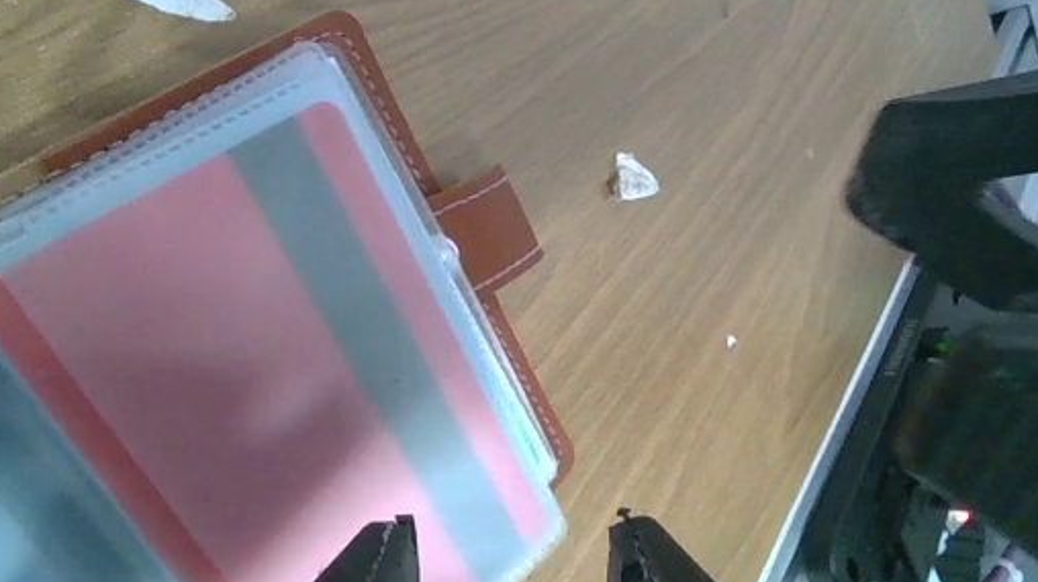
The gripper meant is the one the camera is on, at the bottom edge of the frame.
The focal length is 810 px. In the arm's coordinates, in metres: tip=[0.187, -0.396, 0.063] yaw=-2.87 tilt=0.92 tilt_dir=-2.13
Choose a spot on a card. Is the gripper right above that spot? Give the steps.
Card: at (264, 389)
Going straight down, the gripper lands at: (339, 529)
Offset right in the picture ≈ -0.014 m
Offset up in the picture ≈ 0.021 m
Picture right, in the arm's axes = (cos(yaw), sin(yaw)) = (cos(-2.87), sin(-2.87)) = (-0.963, -0.268)
Picture up, in the arm's axes = (-sin(yaw), cos(yaw)) = (0.268, -0.963)
Move = offset right × picture right + offset up × picture up = -0.014 × (-0.963, -0.268) + 0.021 × (0.268, -0.963) = (0.019, -0.016) m
New position = tip + move = (0.187, -0.396) + (0.019, -0.016) = (0.206, -0.412) m
Distance to move = √(0.019² + (-0.016)²) = 0.025 m
Lined up (within 0.02 m)? 0.025 ≥ 0.02, so no
